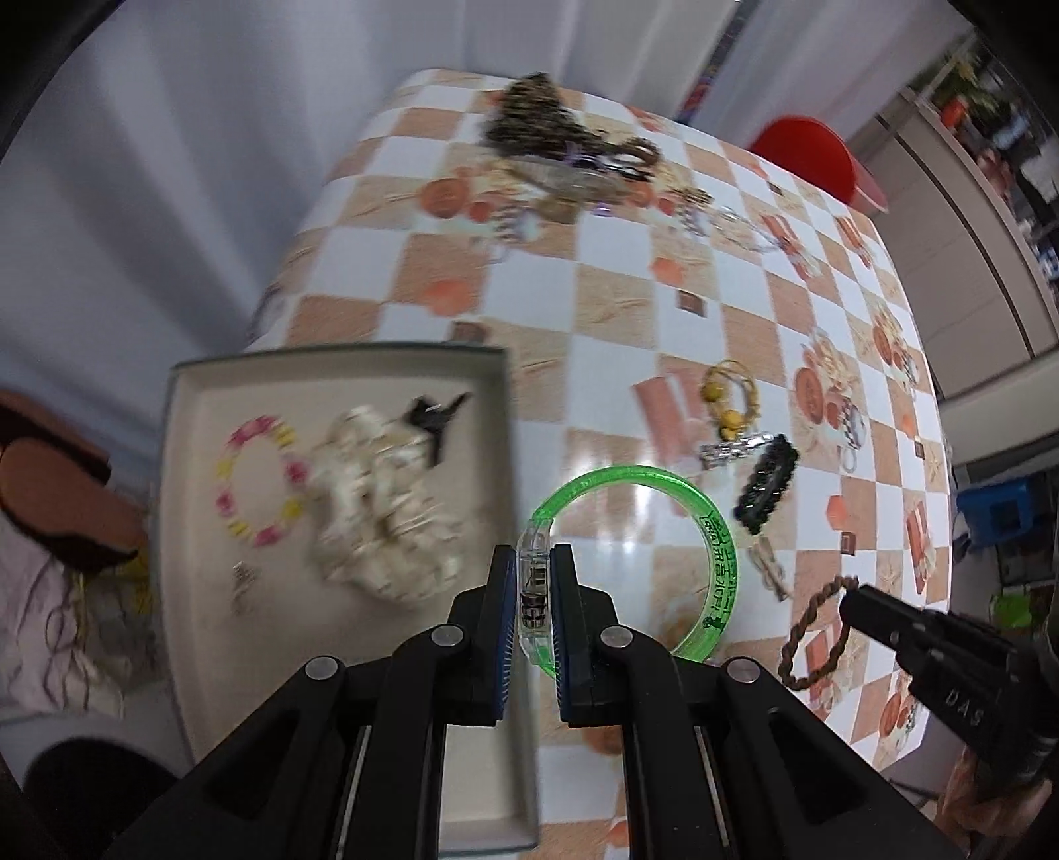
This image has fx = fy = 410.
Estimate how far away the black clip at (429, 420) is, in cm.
22.9
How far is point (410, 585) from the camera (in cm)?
19.2
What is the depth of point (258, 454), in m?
0.203
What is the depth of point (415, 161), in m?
0.282
